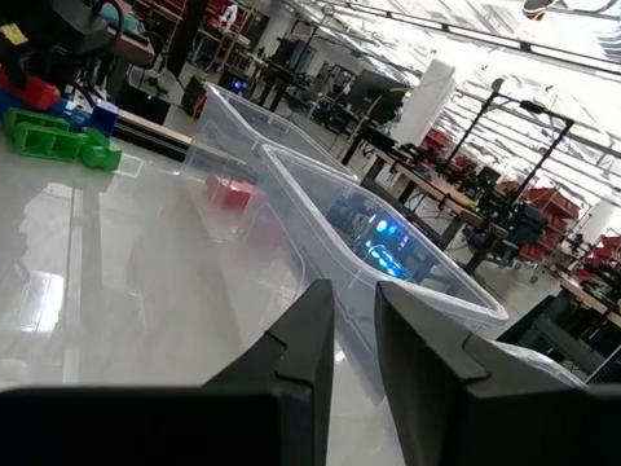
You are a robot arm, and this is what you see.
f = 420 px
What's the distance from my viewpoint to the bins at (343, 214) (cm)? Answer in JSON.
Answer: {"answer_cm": 54.5}
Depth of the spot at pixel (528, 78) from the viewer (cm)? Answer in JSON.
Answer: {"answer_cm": 515.1}
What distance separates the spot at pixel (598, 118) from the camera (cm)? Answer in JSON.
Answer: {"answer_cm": 496.0}
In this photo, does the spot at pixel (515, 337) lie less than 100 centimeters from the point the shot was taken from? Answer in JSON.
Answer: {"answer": false}
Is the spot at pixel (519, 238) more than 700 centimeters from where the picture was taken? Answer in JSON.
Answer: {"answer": false}
